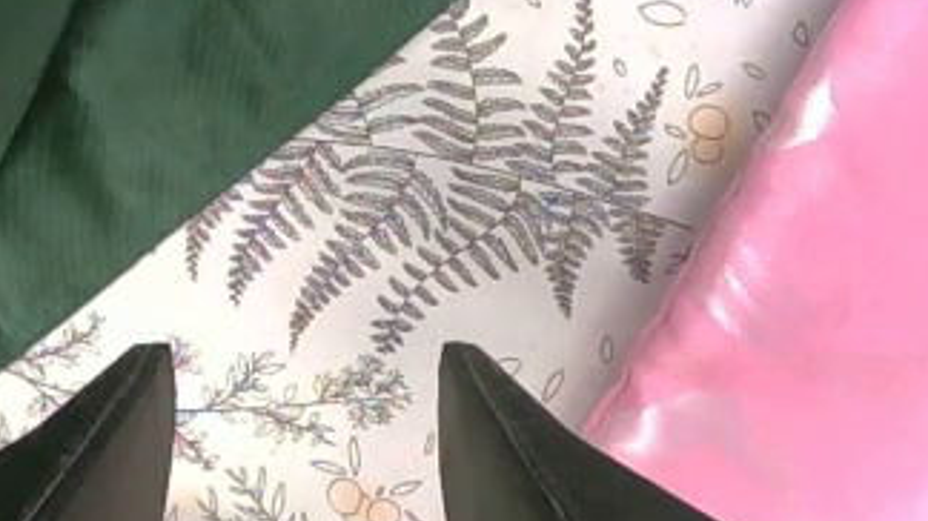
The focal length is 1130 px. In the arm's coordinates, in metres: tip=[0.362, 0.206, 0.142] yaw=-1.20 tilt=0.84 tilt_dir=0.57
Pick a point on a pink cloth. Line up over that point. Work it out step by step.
Pink cloth: pixel (880, 373)
Where the gripper would land: (421, 279)
Offset right in the image ≈ 0.101 m
Offset up in the image ≈ -0.017 m
Image right, in the arm's axes = (cos(yaw), sin(yaw)) = (cos(-1.20), sin(-1.20)) = (0.362, -0.932)
Image up, in the arm's axes = (-sin(yaw), cos(yaw)) = (0.932, 0.362)
Move = offset right * image right + offset up * image up = 0.101 * (0.362, -0.932) + (-0.017) * (0.932, 0.362) = (0.021, -0.100) m
Target = tip + move = (0.362, 0.206) + (0.021, -0.100) = (0.383, 0.106) m
Length of the move = sqrt(0.021^2 + (-0.100)^2) = 0.102 m
Lined up to begin with (within 0.02 m)? 0.102 >= 0.02, so no
